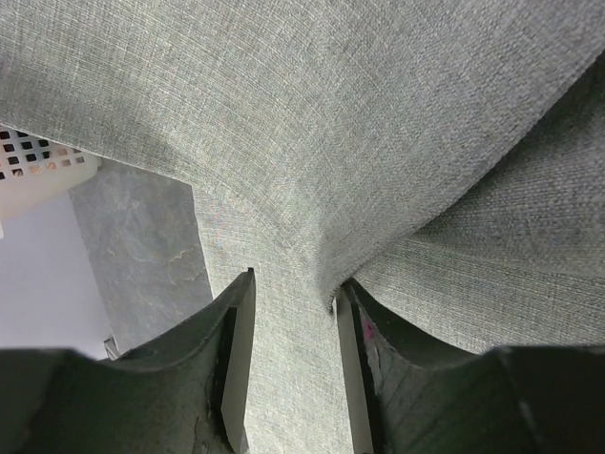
The estimated depth of pixel column 228, row 315 from the camera is 100 millimeters.
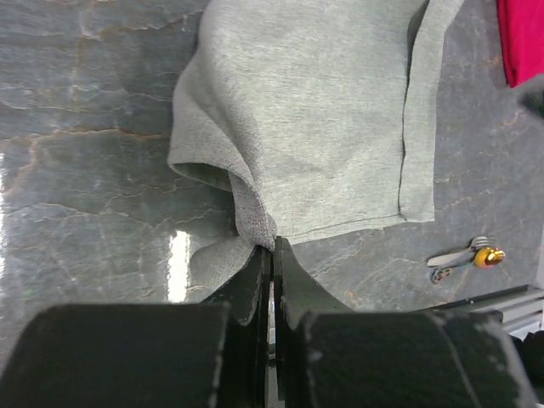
The estimated depth of pixel column 304, row 15 from the camera is 298 millimeters.
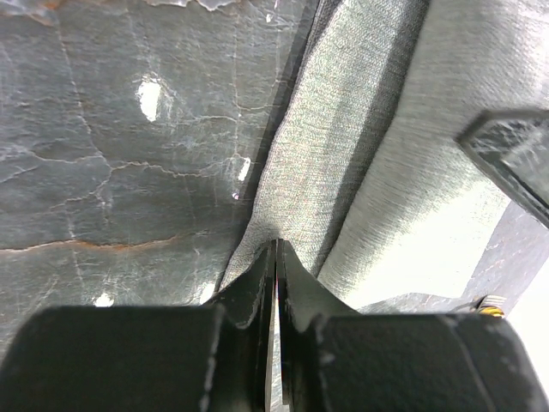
The estimated depth of pixel column 478, row 305 from the camera is 461 millimeters.
